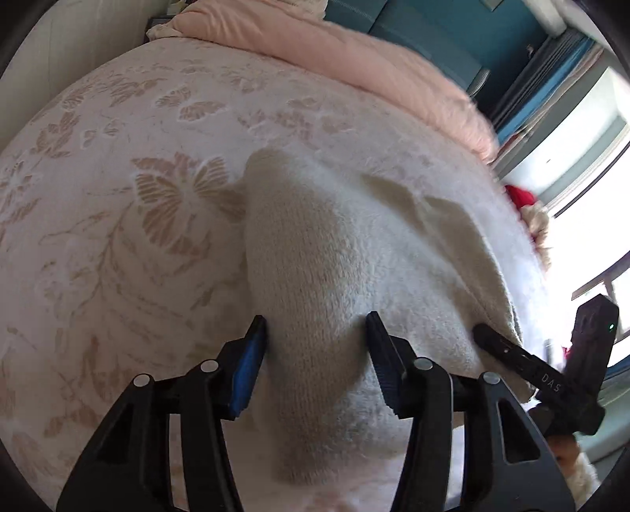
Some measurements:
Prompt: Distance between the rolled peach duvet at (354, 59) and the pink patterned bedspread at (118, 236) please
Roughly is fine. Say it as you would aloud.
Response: eighty-three centimetres

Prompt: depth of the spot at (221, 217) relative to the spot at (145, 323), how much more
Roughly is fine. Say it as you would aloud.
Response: eight centimetres

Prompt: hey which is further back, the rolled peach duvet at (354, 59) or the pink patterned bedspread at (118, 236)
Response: the rolled peach duvet

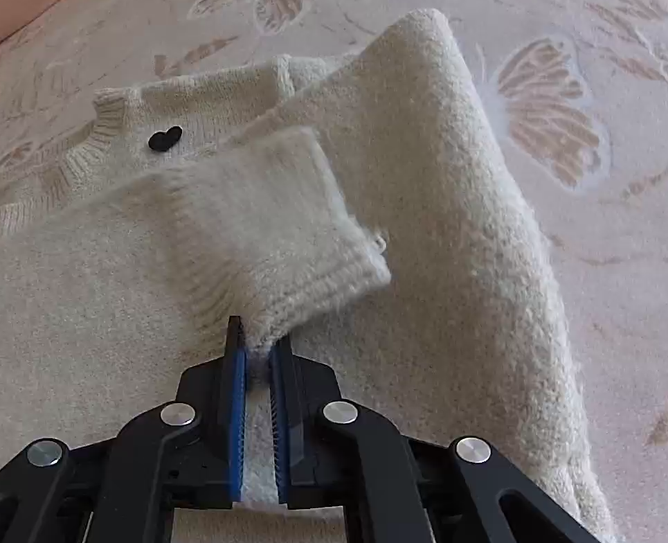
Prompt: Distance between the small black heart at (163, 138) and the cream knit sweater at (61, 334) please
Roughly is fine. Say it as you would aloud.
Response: eleven centimetres

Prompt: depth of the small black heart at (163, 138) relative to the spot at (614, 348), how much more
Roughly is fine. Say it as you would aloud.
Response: seven centimetres

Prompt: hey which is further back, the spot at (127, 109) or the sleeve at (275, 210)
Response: the spot at (127, 109)

